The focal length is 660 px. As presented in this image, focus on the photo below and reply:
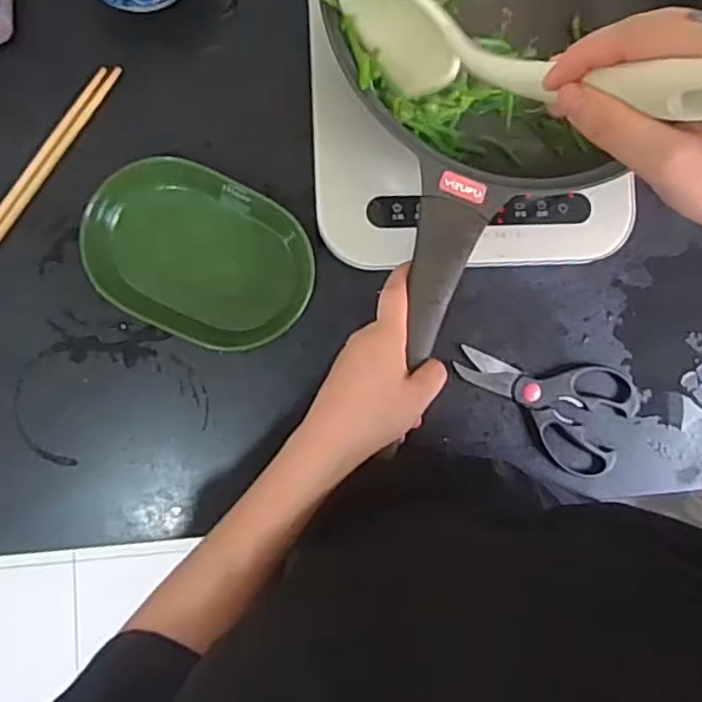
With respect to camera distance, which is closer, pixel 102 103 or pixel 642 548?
pixel 642 548

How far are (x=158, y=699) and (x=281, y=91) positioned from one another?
0.510 metres

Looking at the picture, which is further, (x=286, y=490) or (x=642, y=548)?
(x=286, y=490)

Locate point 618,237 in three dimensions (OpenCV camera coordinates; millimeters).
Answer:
(249, -106, 586)

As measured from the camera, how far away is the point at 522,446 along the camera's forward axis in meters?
0.624

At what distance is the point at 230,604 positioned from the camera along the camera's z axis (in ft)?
1.288

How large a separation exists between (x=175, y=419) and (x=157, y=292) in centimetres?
11.4

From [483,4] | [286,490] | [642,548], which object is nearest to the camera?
[642,548]

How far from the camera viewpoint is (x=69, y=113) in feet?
1.916

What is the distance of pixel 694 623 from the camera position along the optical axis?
0.923ft

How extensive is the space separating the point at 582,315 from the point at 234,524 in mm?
388

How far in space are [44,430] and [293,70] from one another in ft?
1.301

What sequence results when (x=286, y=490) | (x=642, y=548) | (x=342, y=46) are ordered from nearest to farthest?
(x=642, y=548) < (x=286, y=490) < (x=342, y=46)

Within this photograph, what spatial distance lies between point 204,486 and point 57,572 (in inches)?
34.54

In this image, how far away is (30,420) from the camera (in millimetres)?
591

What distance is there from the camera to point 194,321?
1.952 feet

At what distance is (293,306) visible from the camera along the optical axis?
596mm

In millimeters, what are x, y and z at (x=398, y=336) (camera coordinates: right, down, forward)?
(33, -11, 446)

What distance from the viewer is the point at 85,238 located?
560 millimetres

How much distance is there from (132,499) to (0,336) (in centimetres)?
18.0

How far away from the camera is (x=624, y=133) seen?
0.246 metres

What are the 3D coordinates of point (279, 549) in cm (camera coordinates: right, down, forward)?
(-4.1, 11.6, 40.7)

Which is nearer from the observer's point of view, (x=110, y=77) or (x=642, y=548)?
(x=642, y=548)
